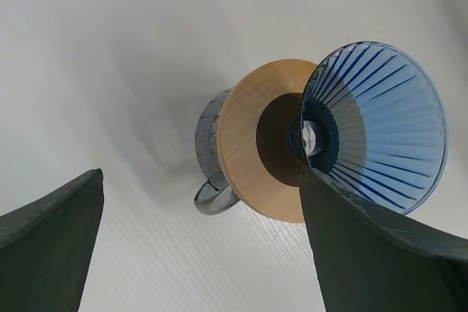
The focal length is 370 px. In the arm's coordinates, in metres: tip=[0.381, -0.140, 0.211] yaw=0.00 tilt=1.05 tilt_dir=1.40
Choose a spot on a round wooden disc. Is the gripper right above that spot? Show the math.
Round wooden disc: pixel (261, 168)
Going straight down, the gripper lands at: (142, 182)
Gap right in the picture ≈ 0.071 m
Gap up in the picture ≈ 0.009 m
Picture right, in the arm's axes = (cos(yaw), sin(yaw)) = (cos(0.00), sin(0.00)) = (1.000, 0.000)
Picture up, in the arm's axes = (-sin(yaw), cos(yaw)) = (0.000, 1.000)
Move = gap right × picture right + gap up × picture up = 0.071 × (1.000, 0.000) + 0.009 × (0.000, 1.000) = (0.071, 0.009) m
Target = tip + move = (0.381, -0.140) + (0.071, 0.009) = (0.452, -0.131) m
Length of the move = √(0.071² + 0.009²) = 0.072 m
Lined up (within 0.02 m)? 0.072 ≥ 0.02, so no
